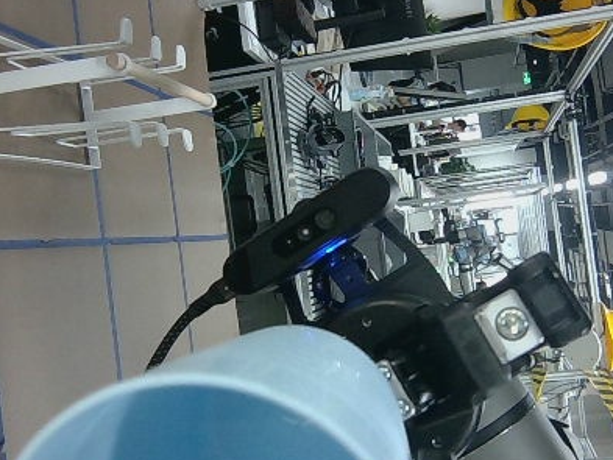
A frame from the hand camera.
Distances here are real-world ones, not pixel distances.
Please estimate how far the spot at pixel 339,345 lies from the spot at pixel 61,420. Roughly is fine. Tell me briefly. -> Estimated: 7 centimeters.
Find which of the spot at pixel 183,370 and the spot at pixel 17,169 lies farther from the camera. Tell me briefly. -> The spot at pixel 17,169.
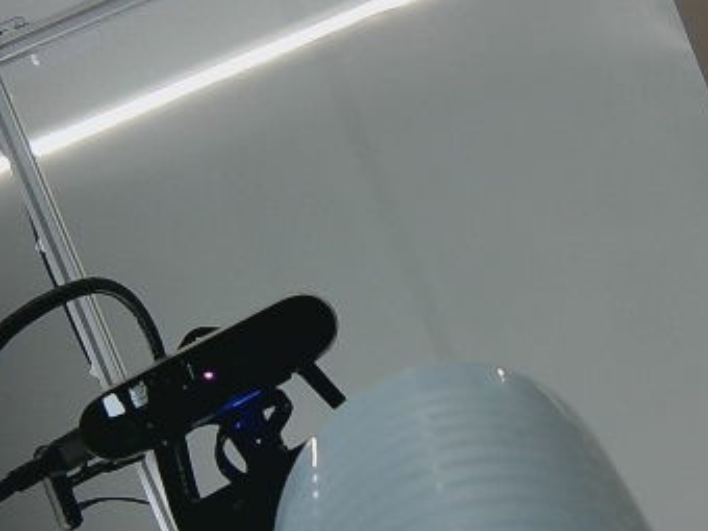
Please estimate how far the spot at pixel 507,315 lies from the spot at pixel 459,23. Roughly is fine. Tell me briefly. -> Estimated: 75 centimeters.
